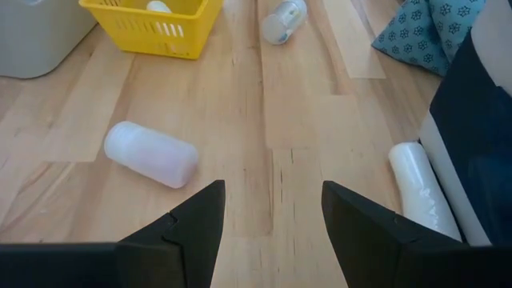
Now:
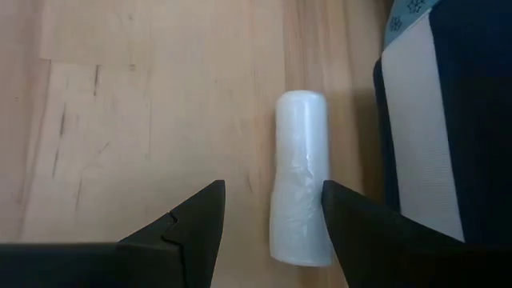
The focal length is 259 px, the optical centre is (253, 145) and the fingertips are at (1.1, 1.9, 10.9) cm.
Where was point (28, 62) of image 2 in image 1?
[263, 150]
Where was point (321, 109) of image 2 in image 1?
[420, 152]
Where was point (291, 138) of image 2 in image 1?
[405, 172]
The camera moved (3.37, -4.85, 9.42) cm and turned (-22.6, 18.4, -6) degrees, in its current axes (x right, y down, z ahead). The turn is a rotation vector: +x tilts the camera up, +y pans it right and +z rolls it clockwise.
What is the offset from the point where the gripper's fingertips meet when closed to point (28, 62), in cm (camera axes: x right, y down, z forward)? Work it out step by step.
In image 1: (263, 150)
Lens distortion: small
Without the rotation = (263, 150) rotated by (22.6, -18.4, 6) degrees = (180, 36)
Shift in x = 180 - 28 = 152 px
Pixels from centre = 180 - 253 = -73 px
Depth = (focal length * move right - pixels from centre * move ahead) / shift = (259 * 3.37 - (-73) * 9.42) / 152 = (872.83 - (-687.66)) / 152 = 1560.49 / 152 = 10.3 cm
Right of the camera ≈ -9.1 cm
Down from the camera ≈ -3.4 cm
From the fingertips = (right, down, depth) - fingertips = (-9.1, -3.4, 10.3) - (1.1, 1.9, 10.9) = (-10.2, -5.3, -0.6) cm
Between the fingers? no
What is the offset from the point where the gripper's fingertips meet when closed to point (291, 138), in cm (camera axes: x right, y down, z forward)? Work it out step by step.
In image 1: (405, 172)
Lens distortion: small
Without the rotation = (405, 172) rotated by (22.6, -18.4, 6) degrees = (312, 80)
Shift in y = 80 - 138 = -58 px
Pixels from centre = 80 - 145 = -65 px
Depth = (focal length * move down - pixels from centre * move ahead) / shift = (259 * (-4.85) - (-65) * 9.42) / (-58) = (-1256.15 - (-612.3)) / (-58) = -643.85 / (-58) = 11.1 cm
Right of the camera = (x - centre x) * depth / focal length = (291 - 253) * 11.1 / 259 = 1.6 cm
Down from the camera = (y - centre y) * depth / focal length = (138 - 145) * 11.1 / 259 = -0.3 cm
From the fingertips = (right, down, depth) - fingertips = (1.6, -0.3, 11.1) - (1.1, 1.9, 10.9) = (0.5, -2.2, 0.2) cm
Between the fingers? no
